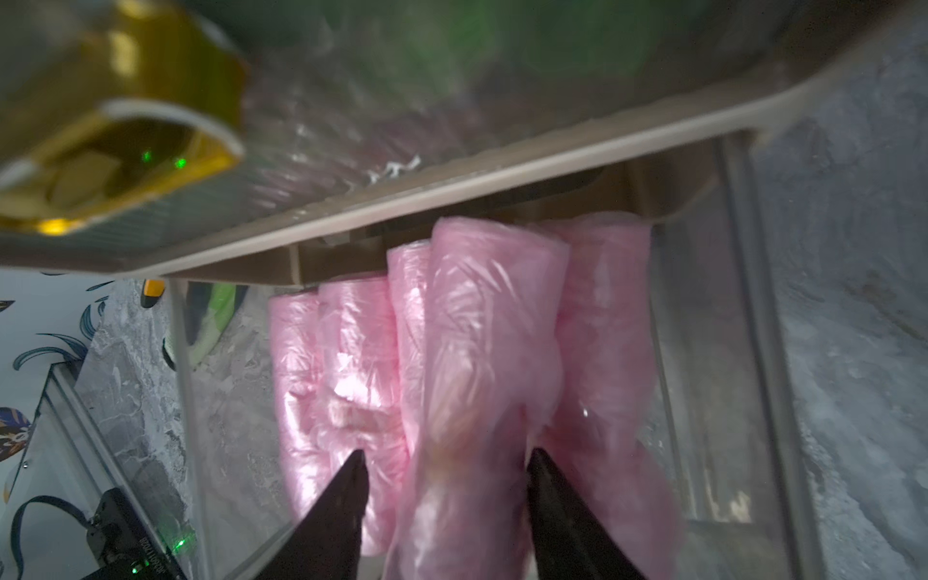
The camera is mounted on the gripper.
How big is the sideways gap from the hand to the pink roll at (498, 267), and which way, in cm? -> Just about 1.3 centimeters to the right.
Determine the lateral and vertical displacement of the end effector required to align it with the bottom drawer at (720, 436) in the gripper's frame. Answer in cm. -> It's 14.9 centimeters to the right and 6.2 centimeters down.
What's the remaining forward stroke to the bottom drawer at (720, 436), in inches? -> 2.5 inches in the pointing direction.
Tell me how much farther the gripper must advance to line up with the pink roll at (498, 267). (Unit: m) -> Still 0.020 meters.
